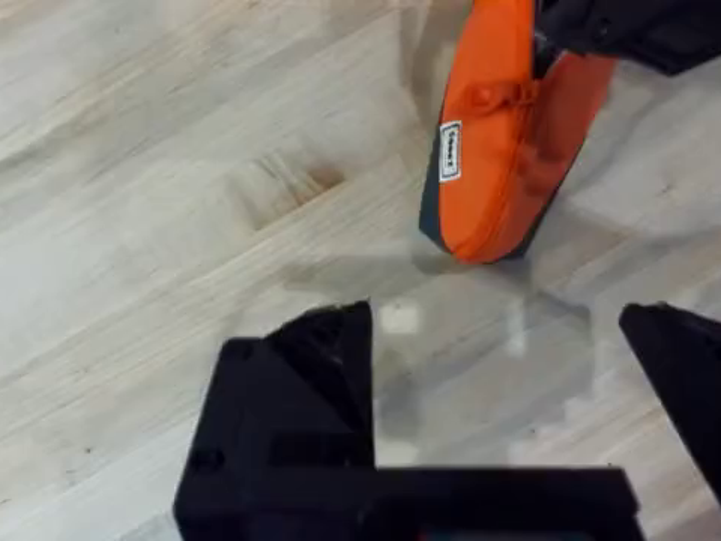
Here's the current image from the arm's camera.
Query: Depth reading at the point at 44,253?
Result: 394 millimetres.
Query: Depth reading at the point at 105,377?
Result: 387 millimetres.
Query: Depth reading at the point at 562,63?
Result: 295 millimetres.
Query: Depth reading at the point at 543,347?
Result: 378 millimetres.
